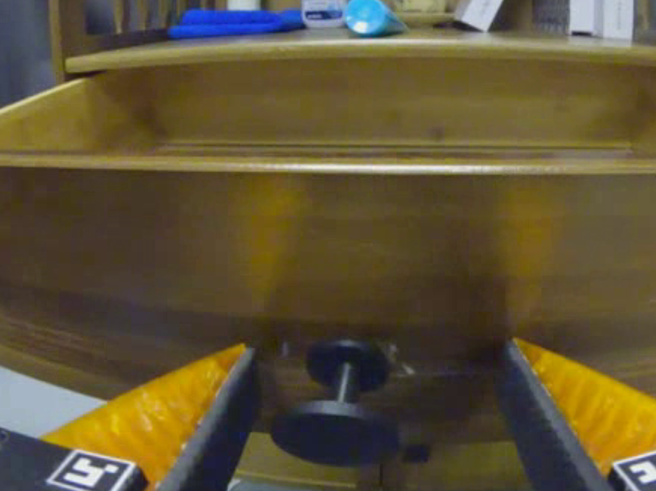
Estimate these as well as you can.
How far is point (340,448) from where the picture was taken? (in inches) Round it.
Roughly 5in.

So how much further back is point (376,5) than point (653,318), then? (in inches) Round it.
7in, approximately.

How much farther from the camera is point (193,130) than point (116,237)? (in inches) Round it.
Point (193,130) sits 12in further back.

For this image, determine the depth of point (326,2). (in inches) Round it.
The depth is 21in.

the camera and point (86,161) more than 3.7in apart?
yes

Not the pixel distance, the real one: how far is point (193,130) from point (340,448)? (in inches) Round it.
16in or so.

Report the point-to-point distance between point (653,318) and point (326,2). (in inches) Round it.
About 23in.

